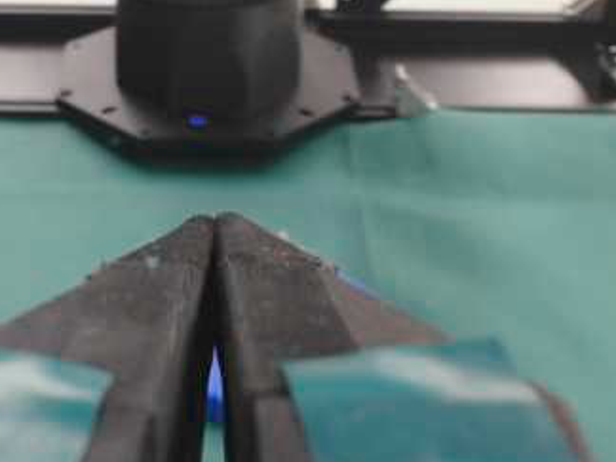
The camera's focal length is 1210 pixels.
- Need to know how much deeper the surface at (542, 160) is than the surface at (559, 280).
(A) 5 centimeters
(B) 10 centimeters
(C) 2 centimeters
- (B) 10 centimeters
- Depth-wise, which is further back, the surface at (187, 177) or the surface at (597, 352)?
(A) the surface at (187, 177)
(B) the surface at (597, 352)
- (A) the surface at (187, 177)
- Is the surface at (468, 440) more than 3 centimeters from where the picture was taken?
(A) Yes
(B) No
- (A) Yes
